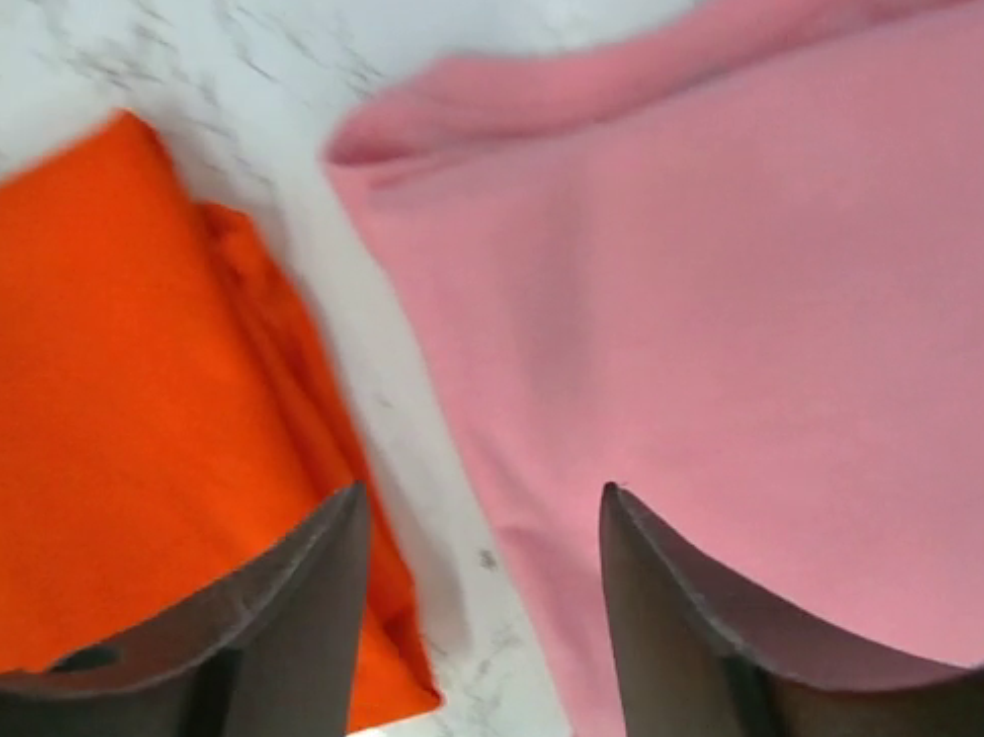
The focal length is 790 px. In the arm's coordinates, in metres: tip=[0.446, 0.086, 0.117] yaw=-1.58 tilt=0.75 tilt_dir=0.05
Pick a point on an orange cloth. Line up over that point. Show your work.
Orange cloth: at (98, 414)
Going straight down, the gripper lands at: (503, 429)
Gap right in the image ≈ -0.120 m
Gap up in the image ≈ 0.007 m
Image right, in the arm's axes = (cos(yaw), sin(yaw)) = (cos(-1.58), sin(-1.58)) = (-0.009, -1.000)
Image up, in the arm's axes = (-sin(yaw), cos(yaw)) = (1.000, -0.009)
Move = gap right * image right + gap up * image up = -0.120 * (-0.009, -1.000) + 0.007 * (1.000, -0.009) = (0.008, 0.120) m
Goal = tip + move = (0.446, 0.086) + (0.008, 0.120) = (0.454, 0.206) m
Distance to move = sqrt(0.008^2 + 0.120^2) = 0.120 m
Already lined up (within 0.02 m)? 0.120 >= 0.02, so no
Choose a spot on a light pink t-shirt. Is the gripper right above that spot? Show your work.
Light pink t-shirt: at (782, 262)
Going straight down, the gripper lands at: (503, 429)
Gap right in the image ≈ 0.082 m
Gap up in the image ≈ 0.051 m
Image right, in the arm's axes = (cos(yaw), sin(yaw)) = (cos(-1.58), sin(-1.58)) = (-0.009, -1.000)
Image up, in the arm's axes = (-sin(yaw), cos(yaw)) = (1.000, -0.009)
Move = gap right * image right + gap up * image up = 0.082 * (-0.009, -1.000) + 0.051 * (1.000, -0.009) = (0.050, -0.082) m
Goal = tip + move = (0.446, 0.086) + (0.050, -0.082) = (0.496, 0.004) m
Distance to move = sqrt(0.050^2 + (-0.082)^2) = 0.096 m
Lined up (within 0.02 m)? 0.096 >= 0.02, so no
